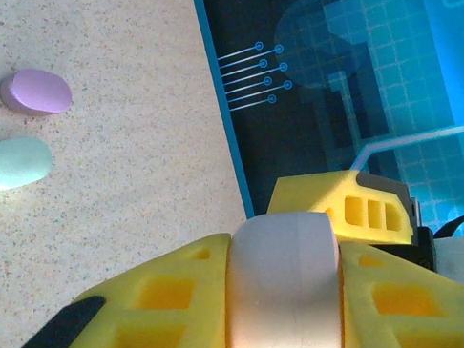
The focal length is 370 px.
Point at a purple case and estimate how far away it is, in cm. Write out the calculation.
Pixel: (33, 92)
Edges: (35, 70), (35, 114)
Span in the image = 114 − 70 = 44 px
Actual span ≈ 4.2 cm
Distance = focal length × actual span ÷ span in the image = 370 × 4.2 ÷ 44 = 35.3 cm
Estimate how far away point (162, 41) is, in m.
0.593
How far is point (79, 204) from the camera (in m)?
0.385
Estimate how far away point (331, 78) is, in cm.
70.1
